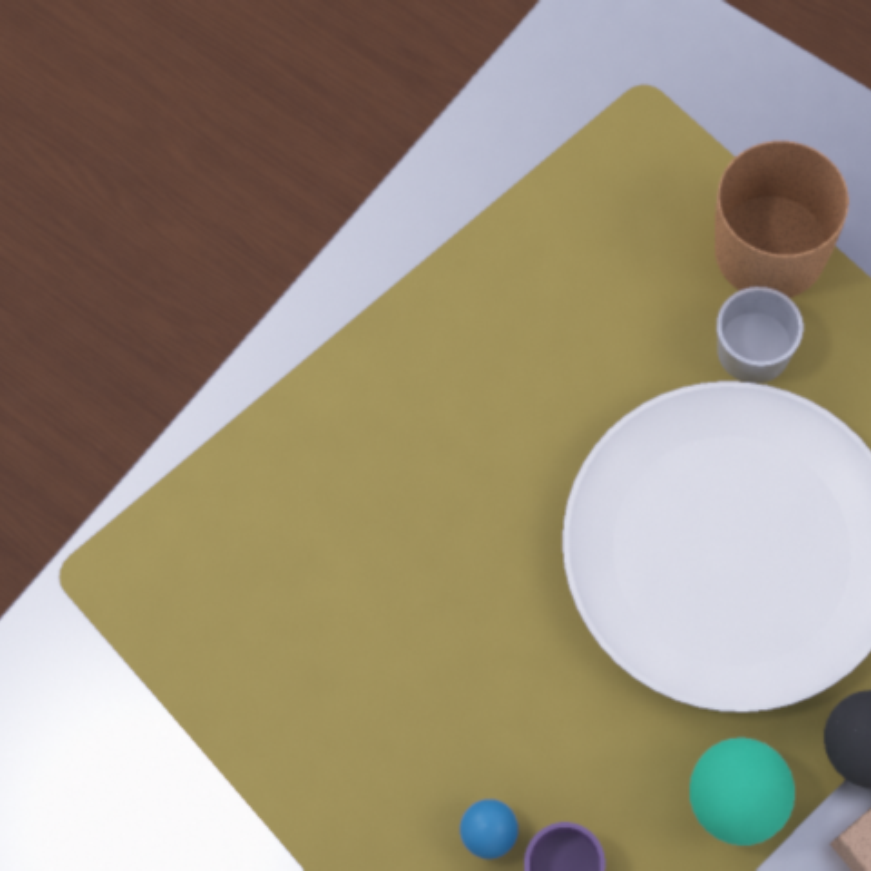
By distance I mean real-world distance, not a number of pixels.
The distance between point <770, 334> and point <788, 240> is 5cm.
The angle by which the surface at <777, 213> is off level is 0 deg.
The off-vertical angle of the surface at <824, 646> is 67 deg.
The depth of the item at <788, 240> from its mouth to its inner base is 5cm.
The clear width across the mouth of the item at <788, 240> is 6cm.
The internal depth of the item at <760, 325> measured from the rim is 2cm.
